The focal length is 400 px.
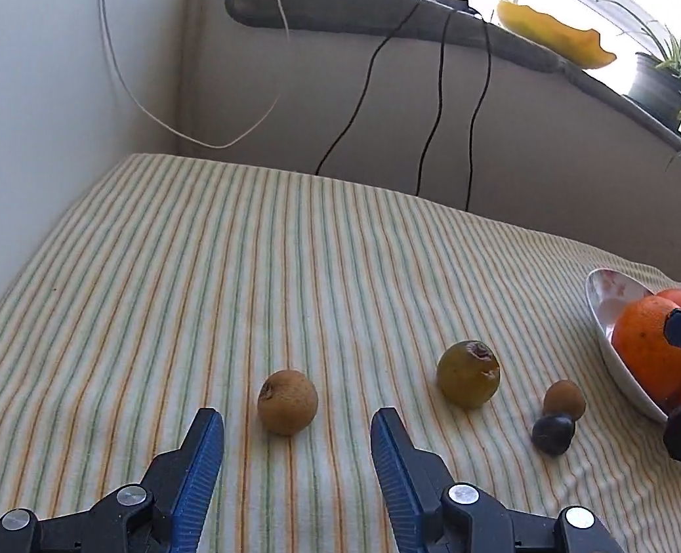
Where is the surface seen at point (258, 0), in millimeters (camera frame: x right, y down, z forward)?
(-83, -321, 379)

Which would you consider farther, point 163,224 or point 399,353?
point 163,224

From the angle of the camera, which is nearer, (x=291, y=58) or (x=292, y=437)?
(x=292, y=437)

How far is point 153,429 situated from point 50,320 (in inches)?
3.49

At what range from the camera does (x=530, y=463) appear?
0.172m

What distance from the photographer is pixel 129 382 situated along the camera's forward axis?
15.6 cm

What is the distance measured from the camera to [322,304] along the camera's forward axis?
22.7 centimetres

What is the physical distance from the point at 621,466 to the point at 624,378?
5.8 cm

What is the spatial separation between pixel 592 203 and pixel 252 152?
53.1 centimetres

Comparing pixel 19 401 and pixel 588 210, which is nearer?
pixel 19 401

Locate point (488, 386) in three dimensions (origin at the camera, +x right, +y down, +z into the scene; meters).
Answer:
(0.075, 0.053, 0.188)

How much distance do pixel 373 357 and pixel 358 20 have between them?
391 millimetres

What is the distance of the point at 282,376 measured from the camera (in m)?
0.160

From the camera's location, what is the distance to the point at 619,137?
494 mm

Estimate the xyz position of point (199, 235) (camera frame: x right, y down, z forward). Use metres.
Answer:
(-0.090, -0.028, 0.249)

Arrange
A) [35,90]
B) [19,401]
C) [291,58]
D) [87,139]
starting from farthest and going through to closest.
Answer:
1. [291,58]
2. [87,139]
3. [35,90]
4. [19,401]

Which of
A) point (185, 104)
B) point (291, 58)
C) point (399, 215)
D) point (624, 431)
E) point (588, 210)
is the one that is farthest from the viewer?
point (588, 210)

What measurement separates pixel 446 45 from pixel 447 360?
1.292ft

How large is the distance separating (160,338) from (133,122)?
0.256 meters

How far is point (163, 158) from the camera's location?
31.9 centimetres

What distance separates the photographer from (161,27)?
0.330m

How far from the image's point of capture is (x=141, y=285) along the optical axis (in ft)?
0.665

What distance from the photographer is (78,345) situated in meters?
0.162
